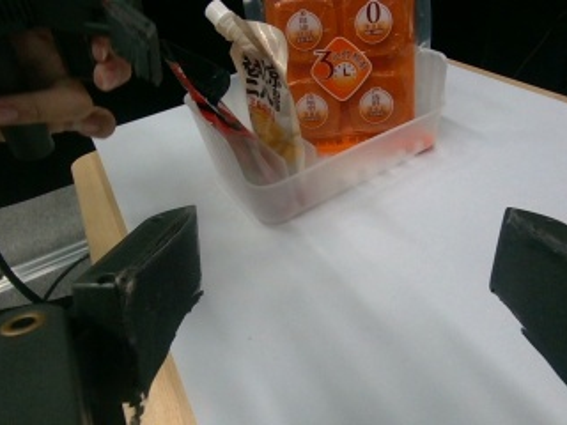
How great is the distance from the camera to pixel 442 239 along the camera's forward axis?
30.9cm

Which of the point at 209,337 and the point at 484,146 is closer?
the point at 209,337

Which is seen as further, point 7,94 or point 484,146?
point 484,146

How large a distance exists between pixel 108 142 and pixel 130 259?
52.2cm

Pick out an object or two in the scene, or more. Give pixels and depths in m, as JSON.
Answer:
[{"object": "pale spouted pouch", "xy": [259, 91], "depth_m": 0.325}]

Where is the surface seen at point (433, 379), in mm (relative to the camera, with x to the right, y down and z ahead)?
(91, 101, 227)

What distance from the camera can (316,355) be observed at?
0.25 metres

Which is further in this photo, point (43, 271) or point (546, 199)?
point (43, 271)

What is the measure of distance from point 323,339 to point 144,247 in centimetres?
21.5

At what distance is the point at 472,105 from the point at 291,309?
35.6 centimetres

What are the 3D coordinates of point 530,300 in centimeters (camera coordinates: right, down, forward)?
(5.3, 1.9, 8.0)

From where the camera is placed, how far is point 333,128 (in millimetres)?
416

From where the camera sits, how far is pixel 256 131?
0.36m

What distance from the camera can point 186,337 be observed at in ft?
0.92

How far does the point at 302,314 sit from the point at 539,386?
0.15 metres

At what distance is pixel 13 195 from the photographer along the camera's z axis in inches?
54.72

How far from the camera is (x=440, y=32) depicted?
1.54 meters

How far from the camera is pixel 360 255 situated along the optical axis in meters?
0.31
